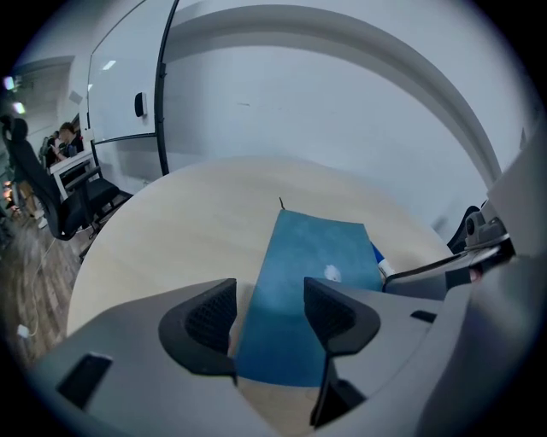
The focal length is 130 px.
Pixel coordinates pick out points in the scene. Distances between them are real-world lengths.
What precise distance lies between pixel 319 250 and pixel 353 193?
0.349 metres

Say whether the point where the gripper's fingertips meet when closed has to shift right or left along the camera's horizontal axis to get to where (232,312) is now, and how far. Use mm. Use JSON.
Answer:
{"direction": "left", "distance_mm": 40}

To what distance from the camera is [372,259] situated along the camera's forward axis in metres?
0.155

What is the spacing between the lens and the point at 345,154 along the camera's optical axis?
2.068ft

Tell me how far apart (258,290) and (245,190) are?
0.219 meters

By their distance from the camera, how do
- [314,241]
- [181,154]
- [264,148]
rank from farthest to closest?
1. [181,154]
2. [264,148]
3. [314,241]

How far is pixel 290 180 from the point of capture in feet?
1.249

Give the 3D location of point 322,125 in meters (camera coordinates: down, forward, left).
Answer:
(-0.480, 0.572, -0.262)

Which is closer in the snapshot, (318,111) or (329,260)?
(329,260)

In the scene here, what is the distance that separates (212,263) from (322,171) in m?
0.582

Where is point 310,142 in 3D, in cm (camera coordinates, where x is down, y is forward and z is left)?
(-40.2, 63.8, -20.8)

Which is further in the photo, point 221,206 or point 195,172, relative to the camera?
point 195,172

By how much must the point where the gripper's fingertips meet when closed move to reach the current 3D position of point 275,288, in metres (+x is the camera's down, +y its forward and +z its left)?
(0.020, 0.009, 0.005)

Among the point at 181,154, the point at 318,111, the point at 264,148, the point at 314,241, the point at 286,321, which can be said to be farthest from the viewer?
the point at 181,154

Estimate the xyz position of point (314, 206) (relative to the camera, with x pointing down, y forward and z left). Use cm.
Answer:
(-2.0, 27.5, -9.1)

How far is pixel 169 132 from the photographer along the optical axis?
28.05 inches

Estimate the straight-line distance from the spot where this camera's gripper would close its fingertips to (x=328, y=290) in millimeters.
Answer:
52

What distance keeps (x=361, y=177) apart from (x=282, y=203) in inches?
27.23

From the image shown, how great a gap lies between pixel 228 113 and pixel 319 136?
53.4 cm

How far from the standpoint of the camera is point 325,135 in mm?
599

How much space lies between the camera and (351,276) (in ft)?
0.437

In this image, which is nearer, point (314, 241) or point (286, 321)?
point (286, 321)

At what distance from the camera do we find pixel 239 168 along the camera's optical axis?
403 millimetres

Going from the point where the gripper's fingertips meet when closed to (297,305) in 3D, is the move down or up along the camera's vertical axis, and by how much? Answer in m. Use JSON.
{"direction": "down", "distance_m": 0.033}

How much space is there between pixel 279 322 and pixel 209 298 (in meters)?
0.071

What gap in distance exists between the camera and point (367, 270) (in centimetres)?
13.9

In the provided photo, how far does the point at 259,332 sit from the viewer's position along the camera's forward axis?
0.283 feet
